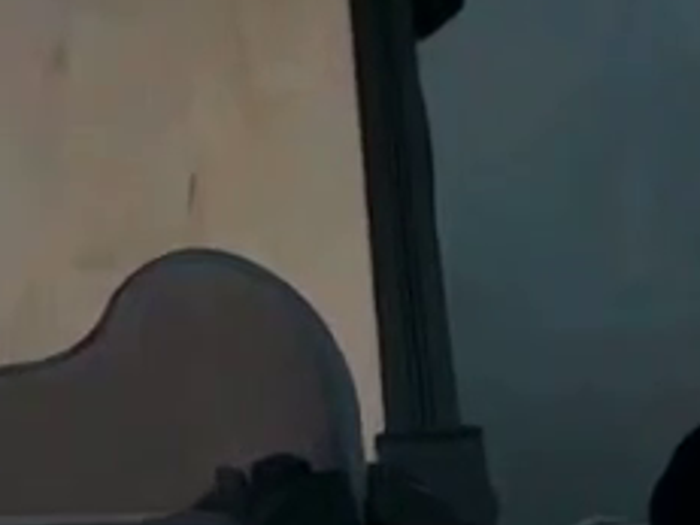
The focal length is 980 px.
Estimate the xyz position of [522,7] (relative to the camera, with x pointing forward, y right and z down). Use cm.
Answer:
(142.4, 23.6, -35.1)

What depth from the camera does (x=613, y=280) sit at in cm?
121.5

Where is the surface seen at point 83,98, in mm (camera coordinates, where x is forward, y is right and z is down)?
(355, -97, -59)

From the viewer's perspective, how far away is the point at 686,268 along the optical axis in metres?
1.217

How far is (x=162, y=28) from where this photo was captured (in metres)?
0.366

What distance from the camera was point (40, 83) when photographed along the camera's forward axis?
36.1 centimetres

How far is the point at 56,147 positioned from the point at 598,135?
1.063m

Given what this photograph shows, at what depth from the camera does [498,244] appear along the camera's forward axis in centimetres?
125.0

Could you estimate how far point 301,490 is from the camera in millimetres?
94

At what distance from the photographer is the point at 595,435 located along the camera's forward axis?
111.6 cm

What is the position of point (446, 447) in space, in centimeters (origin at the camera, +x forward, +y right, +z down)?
(22.4, 2.2, 4.3)

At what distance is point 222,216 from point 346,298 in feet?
0.171

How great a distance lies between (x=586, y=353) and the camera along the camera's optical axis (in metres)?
1.169

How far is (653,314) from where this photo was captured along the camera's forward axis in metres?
1.191
